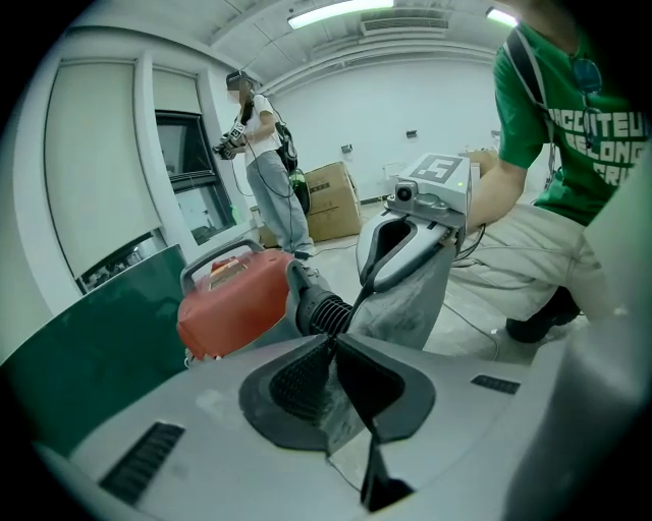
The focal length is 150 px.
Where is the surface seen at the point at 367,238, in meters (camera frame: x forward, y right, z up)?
(0.174, 0.044, 0.026)

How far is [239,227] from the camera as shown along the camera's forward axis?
1449 millimetres

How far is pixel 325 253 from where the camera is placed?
126.6 cm

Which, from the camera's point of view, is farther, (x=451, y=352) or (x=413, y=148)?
(x=413, y=148)

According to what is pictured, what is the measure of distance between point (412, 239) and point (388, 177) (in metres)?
2.308

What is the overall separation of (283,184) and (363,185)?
77.23 inches

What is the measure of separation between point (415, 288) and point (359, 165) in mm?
2838

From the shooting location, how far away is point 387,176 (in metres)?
2.070

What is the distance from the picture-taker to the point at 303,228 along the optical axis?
3.970 ft

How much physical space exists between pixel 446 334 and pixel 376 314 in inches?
19.51

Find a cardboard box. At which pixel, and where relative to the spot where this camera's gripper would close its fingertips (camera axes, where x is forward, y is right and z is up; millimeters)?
(334, 198), offset (1177, 38, 593)

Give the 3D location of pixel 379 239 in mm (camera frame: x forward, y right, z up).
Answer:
(173, 58, 25)

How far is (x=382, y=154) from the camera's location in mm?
2210

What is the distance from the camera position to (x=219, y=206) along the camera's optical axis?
1.575m

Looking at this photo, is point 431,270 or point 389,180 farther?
point 389,180

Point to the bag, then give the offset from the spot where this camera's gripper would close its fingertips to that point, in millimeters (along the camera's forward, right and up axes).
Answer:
(413, 294), offset (17, 67, 23)

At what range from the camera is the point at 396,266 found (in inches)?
5.35

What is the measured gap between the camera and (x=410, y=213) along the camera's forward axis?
0.177 m

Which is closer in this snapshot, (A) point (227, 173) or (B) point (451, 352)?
(B) point (451, 352)
